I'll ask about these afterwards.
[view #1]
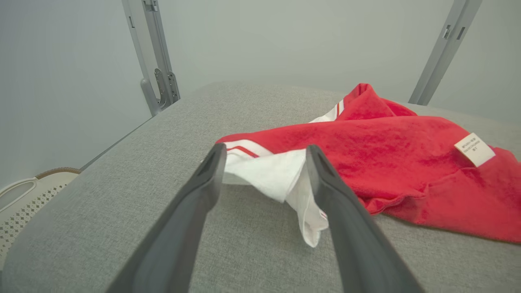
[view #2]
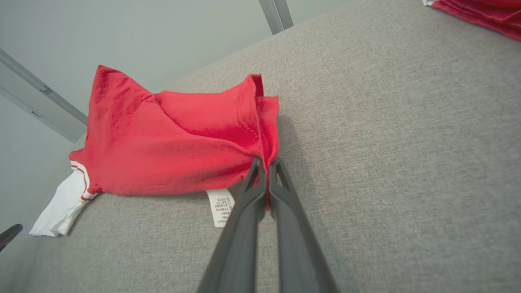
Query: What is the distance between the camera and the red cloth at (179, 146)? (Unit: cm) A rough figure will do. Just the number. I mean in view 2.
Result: 19
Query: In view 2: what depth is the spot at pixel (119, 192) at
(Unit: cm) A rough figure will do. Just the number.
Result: 22
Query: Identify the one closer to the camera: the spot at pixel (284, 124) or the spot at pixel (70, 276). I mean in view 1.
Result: spot at pixel (70, 276)
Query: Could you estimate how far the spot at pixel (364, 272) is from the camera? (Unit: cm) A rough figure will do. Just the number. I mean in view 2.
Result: 10
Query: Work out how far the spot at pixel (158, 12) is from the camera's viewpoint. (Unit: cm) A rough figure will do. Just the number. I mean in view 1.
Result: 73
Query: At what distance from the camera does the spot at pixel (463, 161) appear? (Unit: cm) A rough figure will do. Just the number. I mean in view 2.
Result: 11
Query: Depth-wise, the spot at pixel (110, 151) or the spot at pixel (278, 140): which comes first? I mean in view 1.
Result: spot at pixel (278, 140)
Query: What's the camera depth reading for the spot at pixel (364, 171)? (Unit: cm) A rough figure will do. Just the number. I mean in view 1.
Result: 20
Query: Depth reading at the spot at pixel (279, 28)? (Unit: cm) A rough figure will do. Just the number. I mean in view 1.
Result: 67
